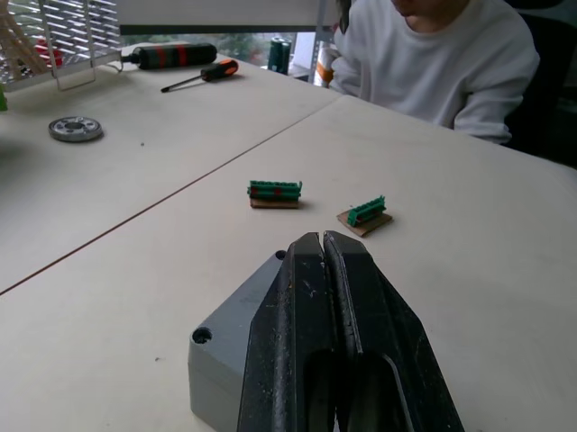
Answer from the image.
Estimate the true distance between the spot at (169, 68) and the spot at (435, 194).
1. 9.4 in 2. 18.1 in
2.

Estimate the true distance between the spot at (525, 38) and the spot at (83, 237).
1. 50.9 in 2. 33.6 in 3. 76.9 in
2.

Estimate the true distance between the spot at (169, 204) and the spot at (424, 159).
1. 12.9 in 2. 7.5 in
1.

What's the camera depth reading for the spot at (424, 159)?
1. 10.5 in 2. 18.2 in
2.

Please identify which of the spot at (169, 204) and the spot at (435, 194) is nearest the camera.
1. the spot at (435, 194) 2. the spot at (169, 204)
2.

